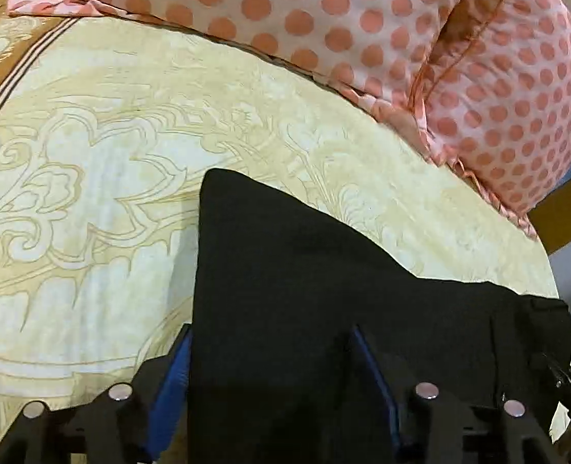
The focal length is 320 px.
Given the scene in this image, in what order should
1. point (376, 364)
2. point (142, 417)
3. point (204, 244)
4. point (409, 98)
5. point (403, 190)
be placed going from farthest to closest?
point (409, 98), point (403, 190), point (204, 244), point (376, 364), point (142, 417)

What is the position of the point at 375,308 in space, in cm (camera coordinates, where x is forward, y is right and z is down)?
(15.6, 4.7, 3.9)

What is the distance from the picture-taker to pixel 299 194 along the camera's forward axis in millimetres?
198

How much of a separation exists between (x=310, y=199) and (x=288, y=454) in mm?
148

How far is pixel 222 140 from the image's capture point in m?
0.188

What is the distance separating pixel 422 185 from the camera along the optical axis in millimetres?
313

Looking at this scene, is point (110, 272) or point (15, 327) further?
point (110, 272)

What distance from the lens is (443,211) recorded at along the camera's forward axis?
0.310 m

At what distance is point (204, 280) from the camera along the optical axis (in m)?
0.129

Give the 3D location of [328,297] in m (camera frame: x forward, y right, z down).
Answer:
(0.147, 0.020, 0.031)

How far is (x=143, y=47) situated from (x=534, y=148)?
0.544 m

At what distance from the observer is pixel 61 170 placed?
0.411 feet

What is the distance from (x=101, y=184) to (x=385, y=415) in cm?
15.0

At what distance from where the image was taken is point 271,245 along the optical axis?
0.499 feet

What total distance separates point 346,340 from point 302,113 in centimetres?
19.4

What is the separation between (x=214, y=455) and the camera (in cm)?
8.4

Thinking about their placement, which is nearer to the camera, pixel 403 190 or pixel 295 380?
pixel 295 380

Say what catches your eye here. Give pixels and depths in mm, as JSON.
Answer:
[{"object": "yellow patterned bed", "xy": [72, 175], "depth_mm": 127}, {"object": "black pants", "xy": [302, 277], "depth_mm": 149}]
